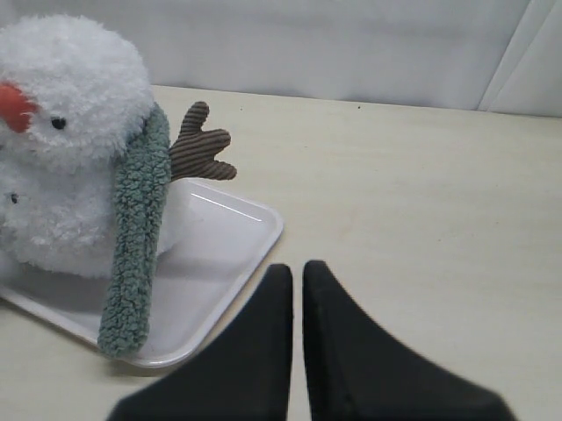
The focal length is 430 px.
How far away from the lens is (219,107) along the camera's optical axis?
0.644m

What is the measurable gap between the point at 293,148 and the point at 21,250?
1.113ft

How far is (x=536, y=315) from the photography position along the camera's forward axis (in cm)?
36.7

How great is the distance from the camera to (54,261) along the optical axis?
30.8cm

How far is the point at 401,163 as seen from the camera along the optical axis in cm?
55.7

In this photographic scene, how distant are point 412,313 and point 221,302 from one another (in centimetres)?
15.4

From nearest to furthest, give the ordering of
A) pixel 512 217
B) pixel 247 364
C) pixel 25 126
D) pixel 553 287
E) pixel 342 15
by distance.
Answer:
pixel 247 364 → pixel 25 126 → pixel 553 287 → pixel 512 217 → pixel 342 15

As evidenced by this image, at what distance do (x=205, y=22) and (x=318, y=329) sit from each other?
2.071ft

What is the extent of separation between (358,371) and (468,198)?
0.487m

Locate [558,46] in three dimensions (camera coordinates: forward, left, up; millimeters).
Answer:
(654, -417, 219)

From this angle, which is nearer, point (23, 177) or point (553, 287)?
point (23, 177)

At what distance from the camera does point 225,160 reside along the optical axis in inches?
20.51

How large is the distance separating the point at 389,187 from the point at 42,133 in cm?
36.9

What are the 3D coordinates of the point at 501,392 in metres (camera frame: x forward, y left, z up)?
(0.304, -0.154, -0.140)

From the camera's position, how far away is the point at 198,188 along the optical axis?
459 millimetres

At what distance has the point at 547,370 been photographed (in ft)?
1.059

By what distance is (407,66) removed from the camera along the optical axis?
2.235ft

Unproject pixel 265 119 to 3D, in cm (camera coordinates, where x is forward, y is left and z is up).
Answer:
(62.4, 2.1, 10.5)

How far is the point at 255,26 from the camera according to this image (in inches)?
25.32

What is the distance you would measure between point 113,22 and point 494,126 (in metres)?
0.599

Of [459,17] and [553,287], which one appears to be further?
[459,17]

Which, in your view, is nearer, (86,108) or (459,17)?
(86,108)

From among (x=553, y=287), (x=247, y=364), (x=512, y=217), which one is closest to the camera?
(x=247, y=364)
